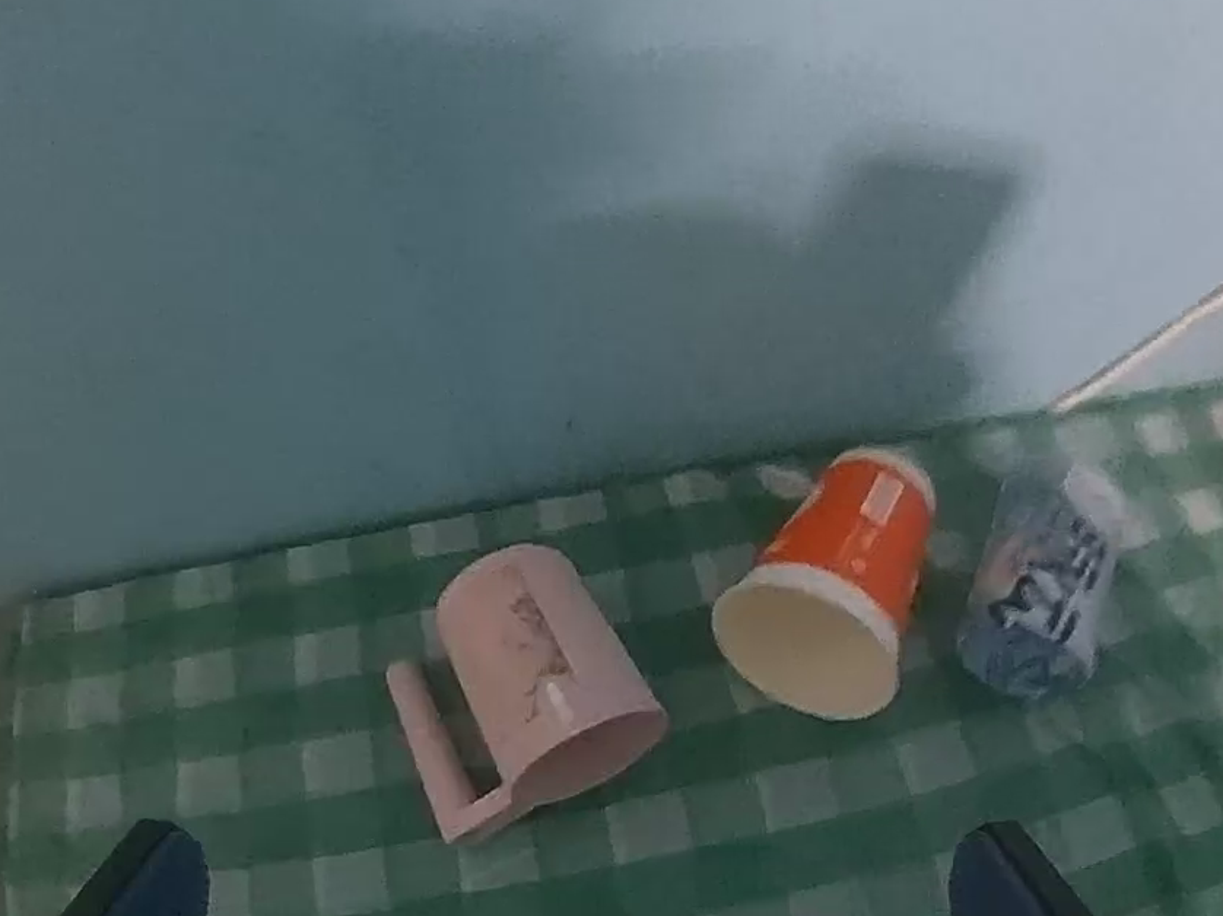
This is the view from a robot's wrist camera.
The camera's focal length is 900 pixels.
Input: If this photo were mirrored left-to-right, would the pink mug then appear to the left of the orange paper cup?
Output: no
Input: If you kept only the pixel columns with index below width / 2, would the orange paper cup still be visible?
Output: no
